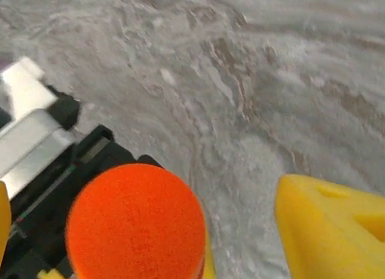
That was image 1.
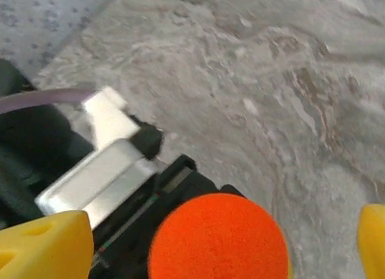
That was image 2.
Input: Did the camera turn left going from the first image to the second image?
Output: yes
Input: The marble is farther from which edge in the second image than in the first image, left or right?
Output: left
